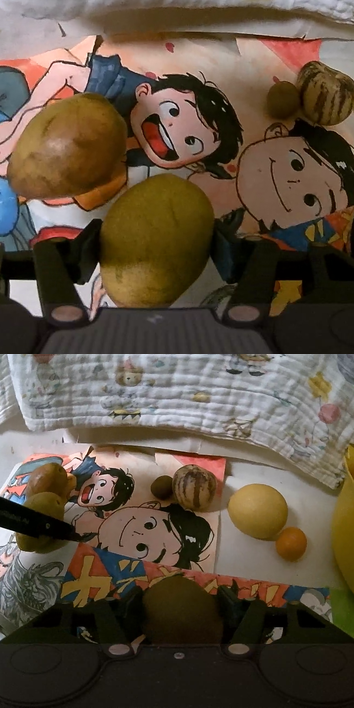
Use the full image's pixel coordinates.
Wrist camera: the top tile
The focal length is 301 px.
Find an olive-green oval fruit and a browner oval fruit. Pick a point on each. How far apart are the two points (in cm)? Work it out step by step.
Olive-green oval fruit: at (156, 245), depth ~ 11.4 cm
Browner oval fruit: at (67, 147), depth ~ 13.9 cm
Difference across the image ~ 5.7 cm
Depth difference = 13.9 - 11.4 = 2.5 cm
Straight-line distance = sqrt(difference across the image**2 + depth difference**2) = sqrt(5.7**2 + 2.5**2) = 6.2 cm
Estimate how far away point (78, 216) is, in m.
0.170
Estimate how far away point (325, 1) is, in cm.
17.2
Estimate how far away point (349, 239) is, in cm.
18.3
